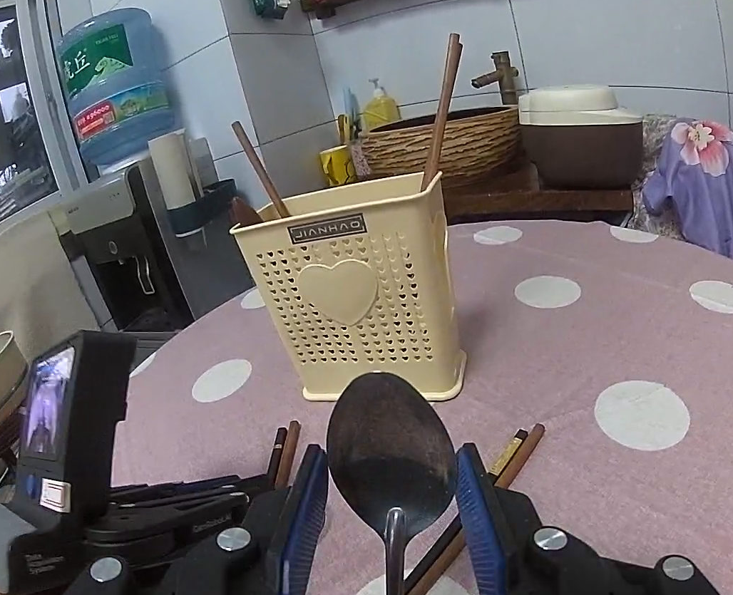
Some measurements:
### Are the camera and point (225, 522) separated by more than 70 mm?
Yes

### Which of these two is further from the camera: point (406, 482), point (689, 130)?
It would be point (689, 130).

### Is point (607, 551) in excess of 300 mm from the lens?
No

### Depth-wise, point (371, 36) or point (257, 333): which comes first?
Point (257, 333) sits closer.

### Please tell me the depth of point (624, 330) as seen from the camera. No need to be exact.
Roughly 329 mm.

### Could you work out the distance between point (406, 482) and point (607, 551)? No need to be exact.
Roughly 141 mm.

